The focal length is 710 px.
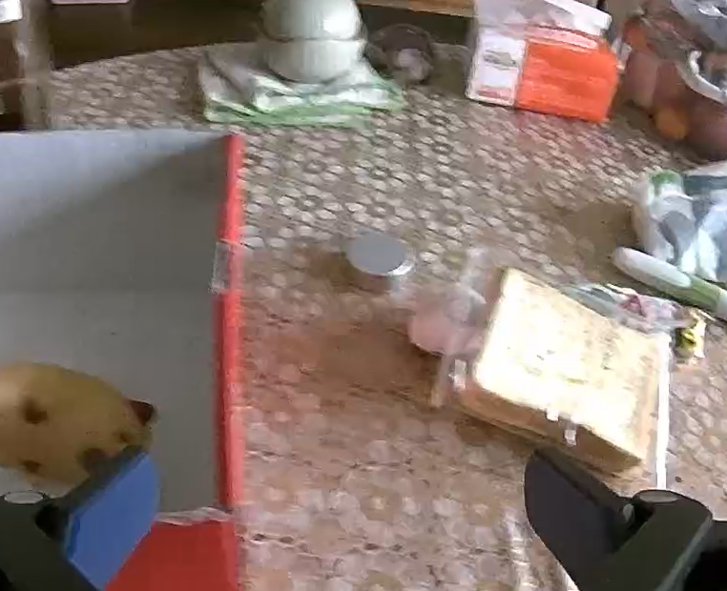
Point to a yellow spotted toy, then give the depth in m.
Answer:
(59,419), 0.265 m

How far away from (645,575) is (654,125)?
0.65 meters

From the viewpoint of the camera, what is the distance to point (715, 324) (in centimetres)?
44.6

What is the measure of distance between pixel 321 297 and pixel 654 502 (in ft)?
1.09

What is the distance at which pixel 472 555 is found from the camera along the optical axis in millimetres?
311

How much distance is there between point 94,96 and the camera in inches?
22.68

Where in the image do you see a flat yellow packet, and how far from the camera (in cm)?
[569,381], 35.0 cm

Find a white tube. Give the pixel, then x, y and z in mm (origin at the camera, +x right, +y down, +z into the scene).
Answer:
(713, 295), at (236, 1, 442)

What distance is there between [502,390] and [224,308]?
148mm

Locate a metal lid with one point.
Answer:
(377, 259)

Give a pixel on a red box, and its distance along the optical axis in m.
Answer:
[225, 339], 0.246 m

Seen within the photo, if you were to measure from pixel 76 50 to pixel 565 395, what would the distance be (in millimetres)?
1756

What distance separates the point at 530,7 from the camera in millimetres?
596

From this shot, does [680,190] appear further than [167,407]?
Yes

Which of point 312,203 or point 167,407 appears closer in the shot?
point 167,407

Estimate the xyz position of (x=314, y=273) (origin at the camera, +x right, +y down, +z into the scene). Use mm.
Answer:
(-30, -14, 440)

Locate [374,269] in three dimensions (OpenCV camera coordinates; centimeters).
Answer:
(0.7, -1.6, 42.8)

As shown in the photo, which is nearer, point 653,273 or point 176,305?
point 176,305

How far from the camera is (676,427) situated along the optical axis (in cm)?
37.7

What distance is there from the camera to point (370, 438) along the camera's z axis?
0.35 meters

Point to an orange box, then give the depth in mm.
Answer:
(540,61), 592 mm

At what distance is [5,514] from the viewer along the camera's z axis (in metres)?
0.09

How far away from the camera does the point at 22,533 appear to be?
87 millimetres
